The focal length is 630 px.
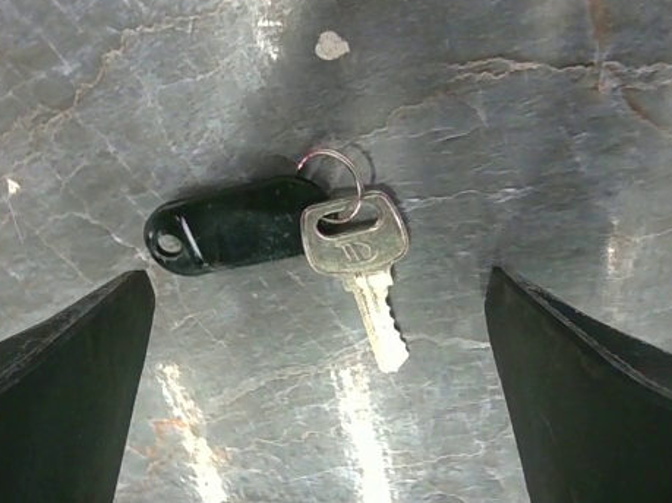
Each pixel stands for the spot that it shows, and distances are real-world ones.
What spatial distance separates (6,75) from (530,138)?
0.127m

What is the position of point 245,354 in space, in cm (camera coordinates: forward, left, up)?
(18.1, 2.6, -2.9)

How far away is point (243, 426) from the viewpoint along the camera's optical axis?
19.5cm

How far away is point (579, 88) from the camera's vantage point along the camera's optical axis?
12.7 centimetres

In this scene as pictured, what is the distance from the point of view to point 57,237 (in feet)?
0.573

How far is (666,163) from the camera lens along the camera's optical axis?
13.1 centimetres

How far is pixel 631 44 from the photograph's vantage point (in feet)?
0.397

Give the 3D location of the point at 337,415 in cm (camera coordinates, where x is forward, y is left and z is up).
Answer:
(18.5, 0.0, -4.7)

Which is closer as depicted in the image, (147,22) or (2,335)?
(147,22)

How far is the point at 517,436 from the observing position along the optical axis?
0.130m

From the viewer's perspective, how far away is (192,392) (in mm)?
193

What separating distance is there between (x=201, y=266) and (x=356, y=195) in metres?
0.044

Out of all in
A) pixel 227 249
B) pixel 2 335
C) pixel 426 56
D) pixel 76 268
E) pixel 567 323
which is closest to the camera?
pixel 567 323

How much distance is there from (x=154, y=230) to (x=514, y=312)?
88mm

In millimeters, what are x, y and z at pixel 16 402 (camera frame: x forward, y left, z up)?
(84, 43, -20)

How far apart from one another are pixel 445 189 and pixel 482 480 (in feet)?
0.300

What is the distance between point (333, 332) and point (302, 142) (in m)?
0.054

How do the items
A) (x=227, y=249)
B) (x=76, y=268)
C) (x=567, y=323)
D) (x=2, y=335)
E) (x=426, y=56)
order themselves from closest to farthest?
(x=567, y=323) < (x=426, y=56) < (x=227, y=249) < (x=76, y=268) < (x=2, y=335)

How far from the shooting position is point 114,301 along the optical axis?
0.123 metres

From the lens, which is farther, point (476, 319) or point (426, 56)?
point (476, 319)

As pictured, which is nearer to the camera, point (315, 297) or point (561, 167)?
point (561, 167)

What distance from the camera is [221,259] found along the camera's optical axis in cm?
15.7

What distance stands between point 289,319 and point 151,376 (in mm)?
52
